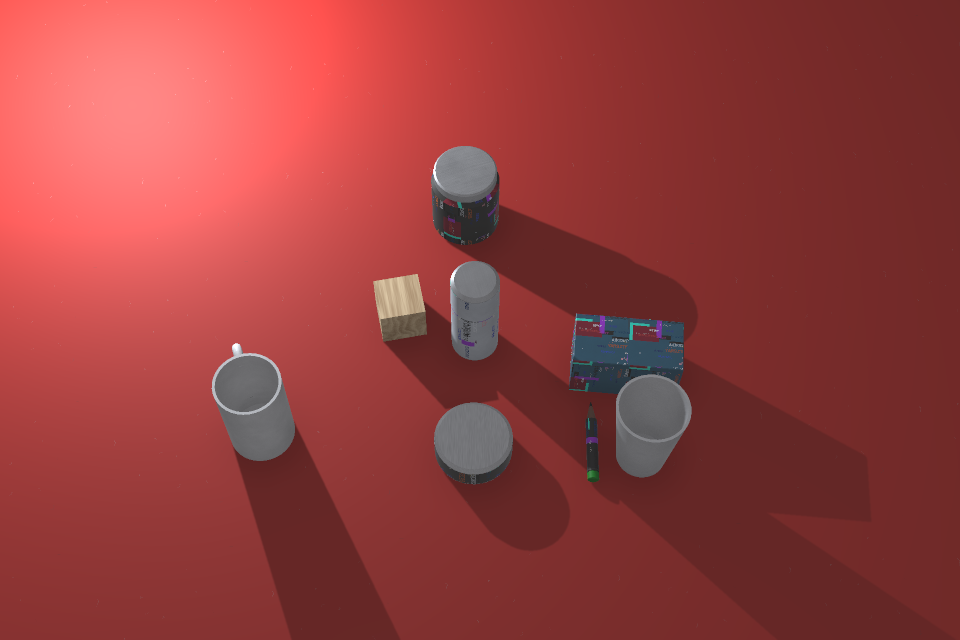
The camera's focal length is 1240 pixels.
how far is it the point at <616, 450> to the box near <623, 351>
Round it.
Approximately 11 centimetres
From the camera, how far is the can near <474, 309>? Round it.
Approximately 132 centimetres
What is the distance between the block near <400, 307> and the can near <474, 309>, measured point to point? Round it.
Approximately 11 centimetres
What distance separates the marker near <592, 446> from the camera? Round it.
Approximately 135 centimetres
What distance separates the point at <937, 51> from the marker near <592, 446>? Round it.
Approximately 76 centimetres
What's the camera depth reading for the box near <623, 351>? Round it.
Approximately 135 centimetres
